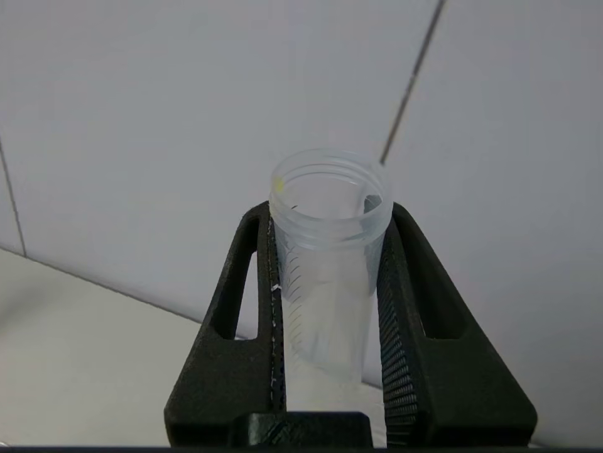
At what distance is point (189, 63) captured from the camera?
34.6 cm

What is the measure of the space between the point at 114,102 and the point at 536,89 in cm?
35.5

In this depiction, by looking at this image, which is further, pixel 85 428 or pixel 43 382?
pixel 43 382

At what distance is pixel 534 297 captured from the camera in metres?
0.386

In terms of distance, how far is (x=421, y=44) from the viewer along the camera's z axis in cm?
29.8

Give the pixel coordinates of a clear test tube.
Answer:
[330,265]

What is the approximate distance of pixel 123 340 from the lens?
45.9 cm

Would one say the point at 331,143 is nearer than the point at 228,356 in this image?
No

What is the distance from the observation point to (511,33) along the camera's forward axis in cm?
28.2

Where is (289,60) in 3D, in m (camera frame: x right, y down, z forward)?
(-0.010, -0.131, 0.326)

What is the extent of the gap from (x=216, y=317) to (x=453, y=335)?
0.228ft

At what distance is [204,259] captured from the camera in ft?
1.507

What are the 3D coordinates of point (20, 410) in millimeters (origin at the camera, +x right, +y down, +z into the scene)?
(-265, 173, 373)

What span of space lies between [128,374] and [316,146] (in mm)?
308

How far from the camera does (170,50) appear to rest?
0.343m

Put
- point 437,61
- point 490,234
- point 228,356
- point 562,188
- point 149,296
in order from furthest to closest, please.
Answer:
point 149,296
point 490,234
point 562,188
point 437,61
point 228,356

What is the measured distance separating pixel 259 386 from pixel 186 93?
1.039 feet

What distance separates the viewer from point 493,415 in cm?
9.2
